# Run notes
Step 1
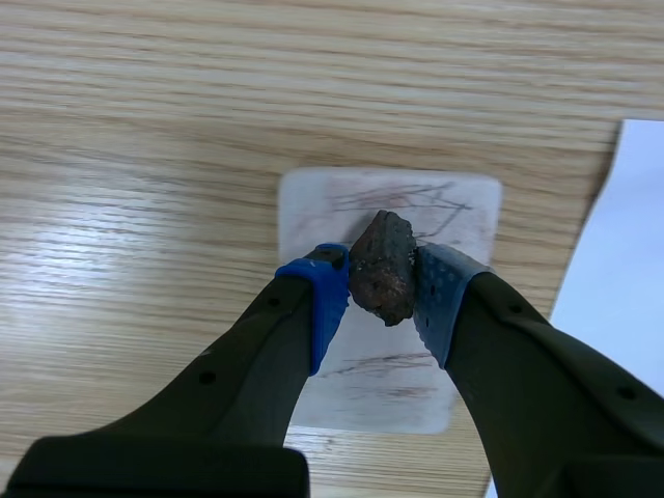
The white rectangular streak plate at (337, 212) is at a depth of 0.116 meters.
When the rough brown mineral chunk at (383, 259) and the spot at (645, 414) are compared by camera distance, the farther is the rough brown mineral chunk at (383, 259).
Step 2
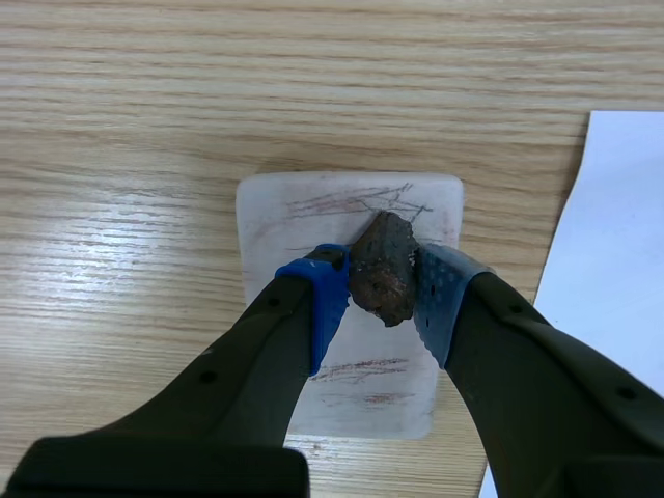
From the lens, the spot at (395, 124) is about 0.111 meters away.
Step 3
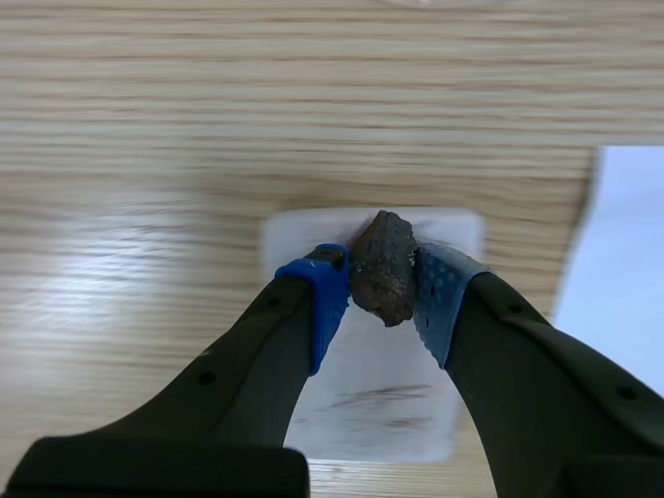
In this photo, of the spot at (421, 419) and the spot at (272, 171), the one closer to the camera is the spot at (272, 171).
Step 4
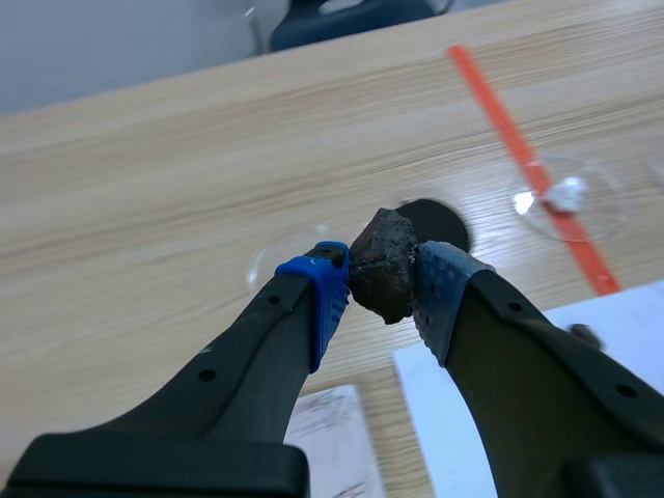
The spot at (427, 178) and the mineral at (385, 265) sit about 0.267 meters from each other.
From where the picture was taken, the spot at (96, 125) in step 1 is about 0.122 meters away.
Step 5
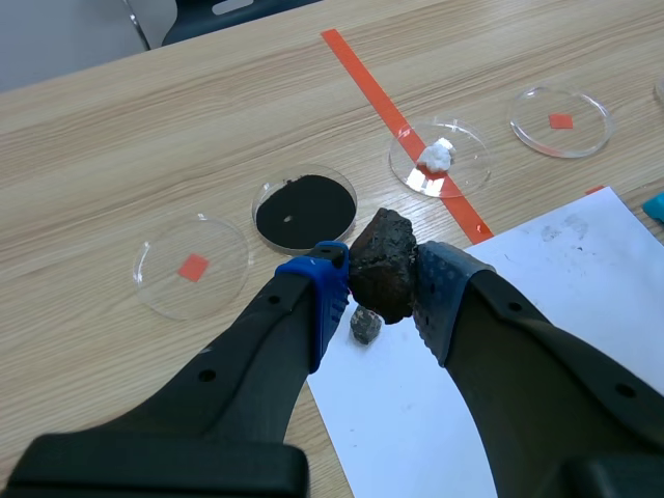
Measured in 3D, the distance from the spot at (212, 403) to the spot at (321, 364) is 0.216 meters.
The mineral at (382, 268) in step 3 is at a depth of 0.125 meters.
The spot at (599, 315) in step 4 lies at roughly 0.295 meters from the camera.
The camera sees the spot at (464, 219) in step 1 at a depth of 0.117 meters.
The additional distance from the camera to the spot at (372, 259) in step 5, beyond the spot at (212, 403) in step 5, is 0.070 meters.
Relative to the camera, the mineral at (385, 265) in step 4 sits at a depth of 0.125 meters.
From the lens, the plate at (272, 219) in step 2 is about 0.112 meters away.
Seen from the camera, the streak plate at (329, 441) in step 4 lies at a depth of 0.256 meters.
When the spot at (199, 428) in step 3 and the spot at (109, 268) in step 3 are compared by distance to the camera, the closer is the spot at (199, 428) in step 3.
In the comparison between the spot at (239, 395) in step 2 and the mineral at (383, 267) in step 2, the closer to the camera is the spot at (239, 395) in step 2.
